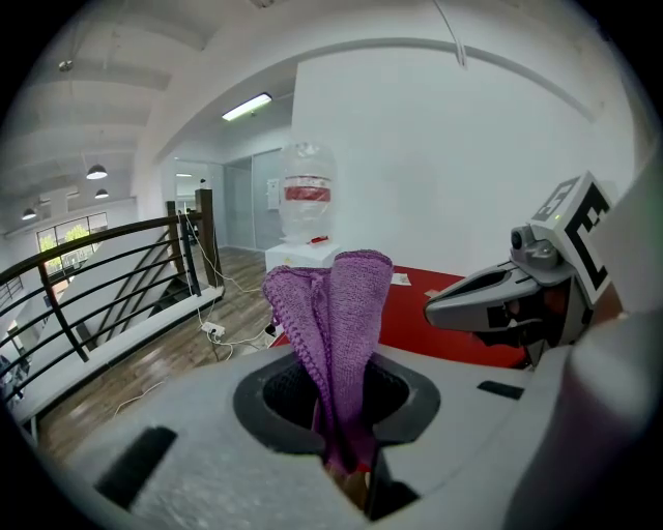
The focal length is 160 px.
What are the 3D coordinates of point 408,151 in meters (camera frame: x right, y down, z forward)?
(0.388, -0.575, 0.649)

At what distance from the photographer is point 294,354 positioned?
77 mm

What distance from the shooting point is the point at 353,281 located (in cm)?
8.6

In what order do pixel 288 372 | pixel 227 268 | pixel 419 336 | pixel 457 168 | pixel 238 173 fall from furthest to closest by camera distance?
pixel 238 173, pixel 227 268, pixel 457 168, pixel 419 336, pixel 288 372

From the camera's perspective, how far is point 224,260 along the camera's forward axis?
116.40 inches

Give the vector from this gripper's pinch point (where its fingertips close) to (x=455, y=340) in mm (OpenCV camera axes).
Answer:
(314, 146, 215)

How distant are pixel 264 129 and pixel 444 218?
384.5cm

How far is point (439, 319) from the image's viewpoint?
123 mm

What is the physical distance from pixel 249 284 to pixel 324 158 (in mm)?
2051

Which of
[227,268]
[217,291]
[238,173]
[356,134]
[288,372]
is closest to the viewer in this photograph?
[288,372]

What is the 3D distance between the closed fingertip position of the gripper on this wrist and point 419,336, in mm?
344

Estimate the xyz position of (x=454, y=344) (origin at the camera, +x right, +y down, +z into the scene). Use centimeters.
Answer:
(31.0, 20.4, 31.3)

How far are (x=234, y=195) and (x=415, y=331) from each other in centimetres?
461.2

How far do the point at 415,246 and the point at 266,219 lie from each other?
3378 mm

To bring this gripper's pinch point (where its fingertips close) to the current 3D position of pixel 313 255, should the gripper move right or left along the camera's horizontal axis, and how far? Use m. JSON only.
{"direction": "left", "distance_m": 0.088}

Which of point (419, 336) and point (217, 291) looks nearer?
point (419, 336)

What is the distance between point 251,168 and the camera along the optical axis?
10.222ft

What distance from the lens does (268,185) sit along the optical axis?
3.104 meters

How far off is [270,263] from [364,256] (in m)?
0.692

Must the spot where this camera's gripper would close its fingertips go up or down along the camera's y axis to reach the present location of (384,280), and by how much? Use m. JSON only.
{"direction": "up", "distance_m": 0.044}

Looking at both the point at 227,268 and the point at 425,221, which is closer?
the point at 425,221

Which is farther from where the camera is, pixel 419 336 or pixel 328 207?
pixel 328 207

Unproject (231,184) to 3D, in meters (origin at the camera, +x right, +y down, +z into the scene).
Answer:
(-2.645, -2.093, 3.441)

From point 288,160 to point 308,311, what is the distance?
26.95 inches

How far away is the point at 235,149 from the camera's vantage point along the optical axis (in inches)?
115.37

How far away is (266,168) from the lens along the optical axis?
9.841 feet

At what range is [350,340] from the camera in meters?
0.076
